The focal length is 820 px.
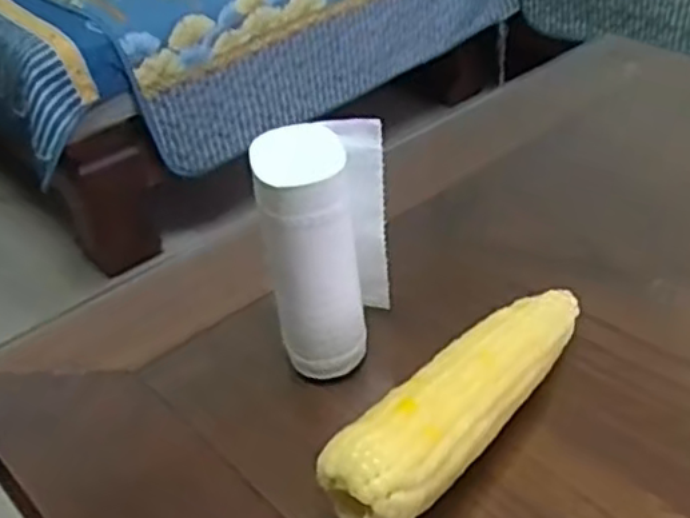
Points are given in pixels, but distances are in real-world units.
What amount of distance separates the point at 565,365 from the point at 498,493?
0.098m

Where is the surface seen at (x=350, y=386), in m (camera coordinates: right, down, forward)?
(0.003, 0.080, 0.514)

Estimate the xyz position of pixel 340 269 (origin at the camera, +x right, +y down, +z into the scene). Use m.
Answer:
(-0.002, 0.006, 0.471)

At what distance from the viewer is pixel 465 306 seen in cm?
55.1

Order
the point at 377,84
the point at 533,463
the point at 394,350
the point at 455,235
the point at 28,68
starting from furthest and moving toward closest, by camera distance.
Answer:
the point at 377,84 > the point at 28,68 > the point at 455,235 > the point at 394,350 > the point at 533,463

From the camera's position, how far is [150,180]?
137.8 centimetres

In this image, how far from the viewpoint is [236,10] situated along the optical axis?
1.293 metres

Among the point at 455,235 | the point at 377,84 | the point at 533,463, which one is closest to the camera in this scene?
the point at 533,463

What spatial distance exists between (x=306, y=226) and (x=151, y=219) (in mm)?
1011

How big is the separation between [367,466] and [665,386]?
0.657 feet

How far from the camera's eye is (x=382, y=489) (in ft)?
1.274

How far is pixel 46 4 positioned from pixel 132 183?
11.74 inches

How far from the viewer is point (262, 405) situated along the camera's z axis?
50.7cm

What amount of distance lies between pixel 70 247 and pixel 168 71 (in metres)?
0.436

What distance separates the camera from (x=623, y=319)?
52.6 cm

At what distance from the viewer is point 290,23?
1364 millimetres

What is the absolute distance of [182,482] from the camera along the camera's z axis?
466 mm

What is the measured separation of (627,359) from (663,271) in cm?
10.4

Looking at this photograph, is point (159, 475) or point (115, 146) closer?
point (159, 475)

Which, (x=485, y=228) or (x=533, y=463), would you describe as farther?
(x=485, y=228)

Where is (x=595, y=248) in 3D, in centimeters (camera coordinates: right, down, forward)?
(18.1, -0.7, 58.6)

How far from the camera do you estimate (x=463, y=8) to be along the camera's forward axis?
5.319 feet
